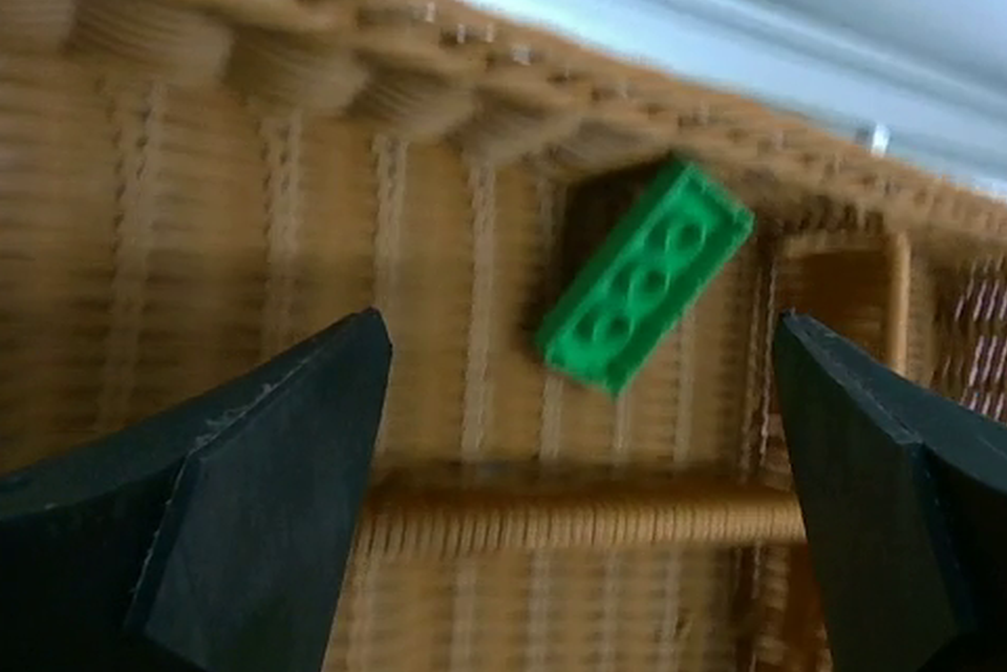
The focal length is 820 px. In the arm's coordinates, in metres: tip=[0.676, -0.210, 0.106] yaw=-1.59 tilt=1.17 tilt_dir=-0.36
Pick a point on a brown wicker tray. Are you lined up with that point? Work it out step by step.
Brown wicker tray: at (221, 135)
Spot straight below the gripper: (411, 344)
Error right in the picture ≈ -0.048 m
Error up in the picture ≈ 0.044 m
Picture right, in the arm's axes = (cos(yaw), sin(yaw)) = (cos(-1.59), sin(-1.59)) = (-0.019, -1.000)
Picture up, in the arm's axes = (-sin(yaw), cos(yaw)) = (1.000, -0.019)
Move = error right × picture right + error up × picture up = -0.048 × (-0.019, -1.000) + 0.044 × (1.000, -0.019) = (0.045, 0.047) m
Goal = tip + move = (0.676, -0.210) + (0.045, 0.047) = (0.721, -0.163) m
Length of the move = √(0.045² + 0.047²) = 0.065 m
Lined up (within 0.02 m)? 0.065 ≥ 0.02, so no
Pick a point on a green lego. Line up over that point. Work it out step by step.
Green lego: at (682, 229)
Spot straight below the gripper: (411, 344)
Error right in the picture ≈ 0.062 m
Error up in the picture ≈ 0.031 m
Picture right, in the arm's axes = (cos(yaw), sin(yaw)) = (cos(-1.59), sin(-1.59)) = (-0.019, -1.000)
Picture up, in the arm's axes = (-sin(yaw), cos(yaw)) = (1.000, -0.019)
Move = error right × picture right + error up × picture up = 0.062 × (-0.019, -1.000) + 0.031 × (1.000, -0.019) = (0.030, -0.063) m
Goal = tip + move = (0.676, -0.210) + (0.030, -0.063) = (0.706, -0.273) m
Length of the move = √(0.030² + (-0.063)²) = 0.070 m
Lined up to begin with (within 0.02 m)? 0.070 ≥ 0.02, so no
